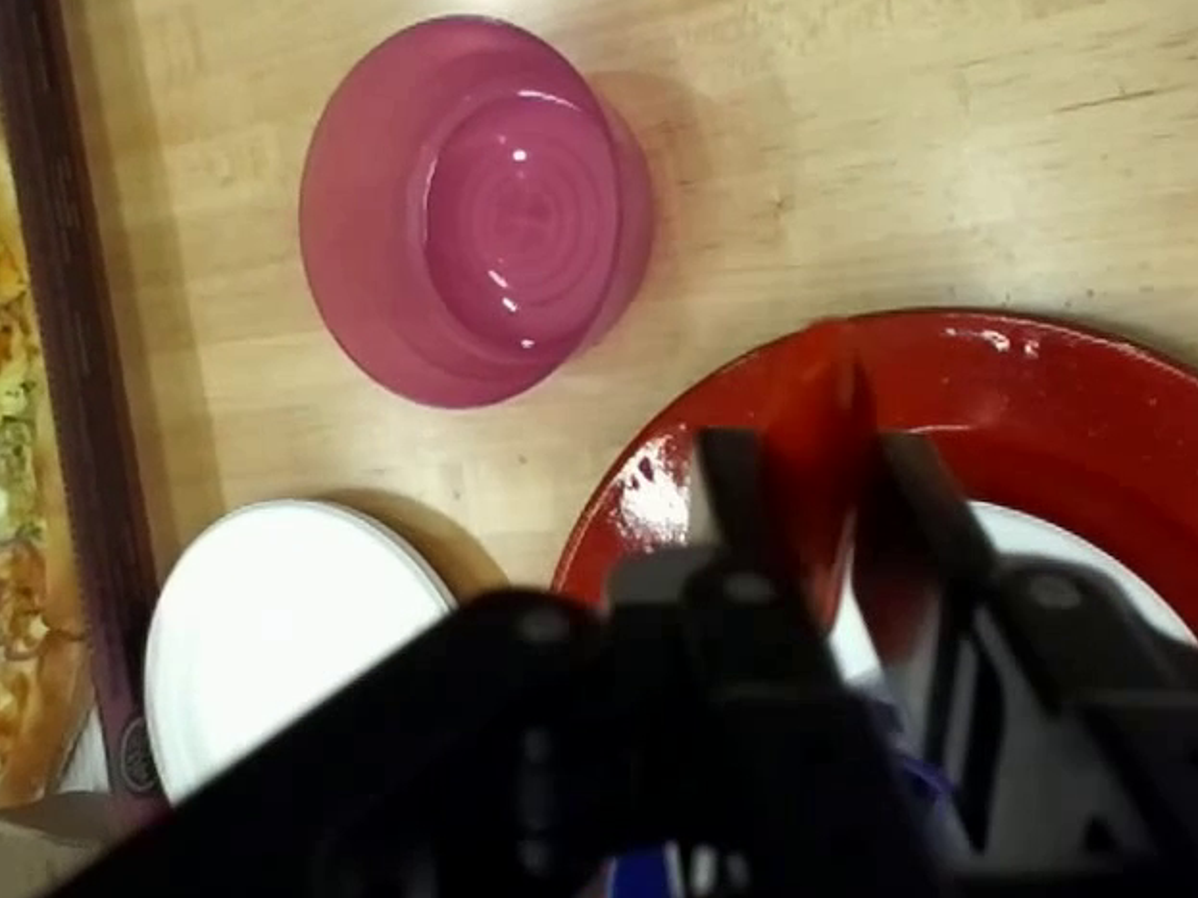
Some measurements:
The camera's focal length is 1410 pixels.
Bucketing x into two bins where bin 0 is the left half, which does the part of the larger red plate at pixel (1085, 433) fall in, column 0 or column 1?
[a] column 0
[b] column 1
b
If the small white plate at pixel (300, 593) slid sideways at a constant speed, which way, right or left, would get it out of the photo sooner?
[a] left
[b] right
a
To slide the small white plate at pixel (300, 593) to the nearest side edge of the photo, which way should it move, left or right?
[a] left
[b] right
a
